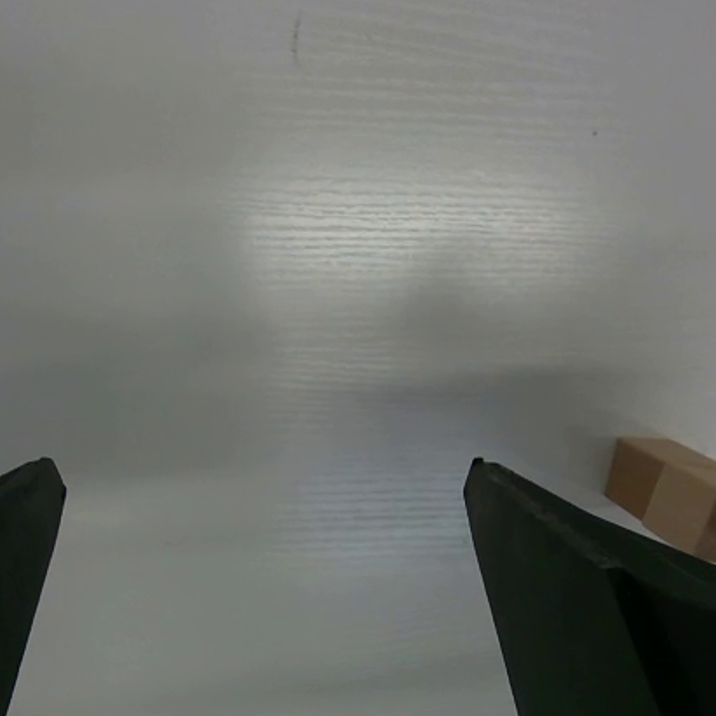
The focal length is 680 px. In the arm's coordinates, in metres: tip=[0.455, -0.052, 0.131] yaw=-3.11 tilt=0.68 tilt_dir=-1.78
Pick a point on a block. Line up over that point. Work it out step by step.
Block: at (641, 459)
Spot straight below the gripper: (213, 375)
Error right in the image: about 0.182 m
Error up in the image: about -0.042 m
Image right, in the arm's axes = (cos(yaw), sin(yaw)) = (cos(-3.11), sin(-3.11)) = (-1.000, -0.032)
Image up, in the arm's axes = (-sin(yaw), cos(yaw)) = (0.032, -1.000)
Move = error right * image right + error up * image up = 0.182 * (-1.000, -0.032) + (-0.042) * (0.032, -1.000) = (-0.183, 0.036) m
Goal = tip + move = (0.455, -0.052) + (-0.183, 0.036) = (0.272, -0.016) m
Distance to move = sqrt((-0.183)^2 + 0.036^2) = 0.187 m
Already lined up (within 0.02 m)? 0.187 >= 0.02, so no
